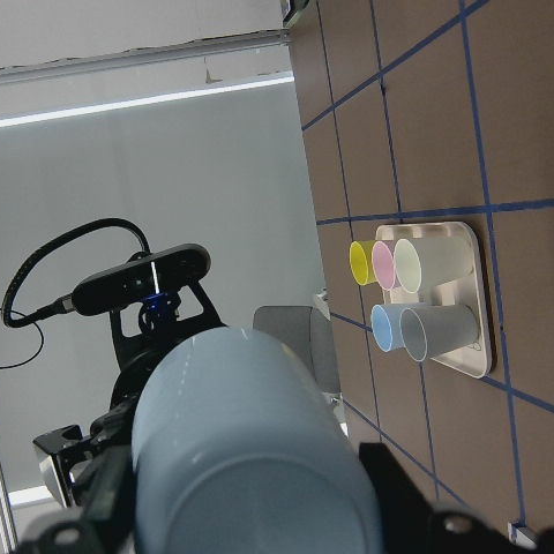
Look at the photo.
* **estimated width of the IKEA cup located at (433, 329) (m):** 0.065
* **the IKEA cup located at (433, 329)-the yellow cup located at (361, 266) closer to camera:** IKEA cup
* **camera depth of the pink cup located at (382, 254) (m):** 0.816
